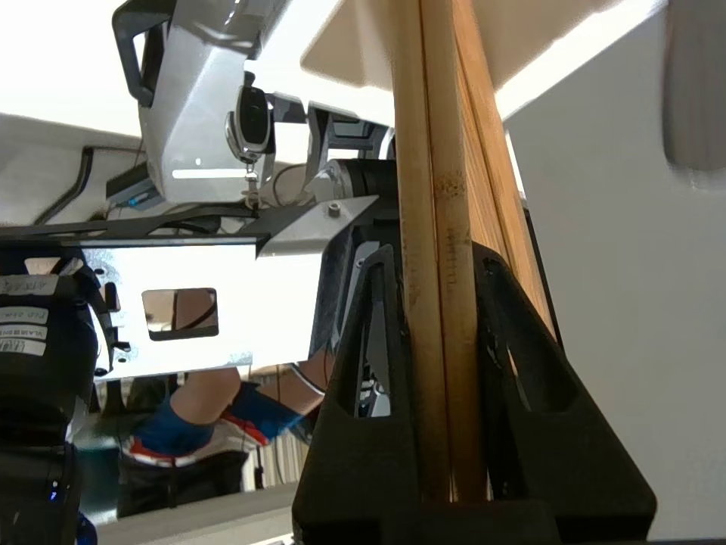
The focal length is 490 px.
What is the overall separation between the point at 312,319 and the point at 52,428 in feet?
0.635

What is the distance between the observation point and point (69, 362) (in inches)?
12.86

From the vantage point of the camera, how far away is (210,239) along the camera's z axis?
35.7 cm

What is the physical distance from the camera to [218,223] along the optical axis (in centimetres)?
37.2

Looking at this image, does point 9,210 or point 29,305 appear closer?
point 29,305

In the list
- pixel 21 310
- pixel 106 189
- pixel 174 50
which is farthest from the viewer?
pixel 106 189

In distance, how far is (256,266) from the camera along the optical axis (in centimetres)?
37.5

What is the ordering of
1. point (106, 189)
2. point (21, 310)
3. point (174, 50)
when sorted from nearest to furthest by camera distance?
point (21, 310), point (174, 50), point (106, 189)

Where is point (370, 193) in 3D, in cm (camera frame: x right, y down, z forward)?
(0.7, -6.6, 41.3)

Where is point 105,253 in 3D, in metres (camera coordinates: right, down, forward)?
(-0.177, -0.012, 0.349)

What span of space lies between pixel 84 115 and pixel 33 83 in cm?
8.4

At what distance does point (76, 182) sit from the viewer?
1070mm

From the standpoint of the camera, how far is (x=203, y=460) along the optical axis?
1.299 metres

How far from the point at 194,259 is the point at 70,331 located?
0.301ft

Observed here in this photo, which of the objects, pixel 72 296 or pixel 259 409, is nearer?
pixel 72 296

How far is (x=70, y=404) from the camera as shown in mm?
317

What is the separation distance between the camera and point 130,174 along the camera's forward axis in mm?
1046

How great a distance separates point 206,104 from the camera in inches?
23.46

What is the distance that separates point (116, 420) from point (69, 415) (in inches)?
43.06

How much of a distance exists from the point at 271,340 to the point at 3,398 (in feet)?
0.615

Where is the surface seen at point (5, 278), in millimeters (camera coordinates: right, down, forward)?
(-236, 4, 339)

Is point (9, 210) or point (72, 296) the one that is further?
point (9, 210)

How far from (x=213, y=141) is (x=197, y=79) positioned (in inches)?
4.70
